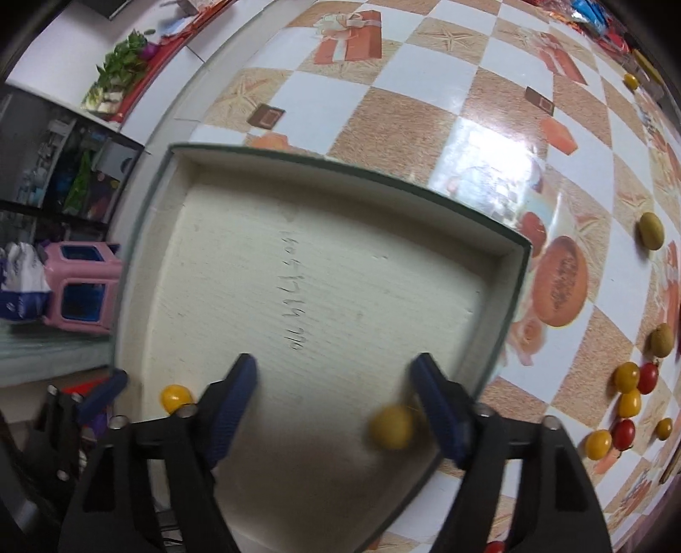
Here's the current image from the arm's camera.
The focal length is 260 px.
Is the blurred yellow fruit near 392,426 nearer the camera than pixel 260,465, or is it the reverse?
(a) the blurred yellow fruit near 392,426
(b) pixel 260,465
(a)
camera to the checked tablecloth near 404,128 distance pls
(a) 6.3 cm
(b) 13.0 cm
(b)
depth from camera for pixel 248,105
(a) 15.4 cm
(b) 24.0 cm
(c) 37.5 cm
(a)
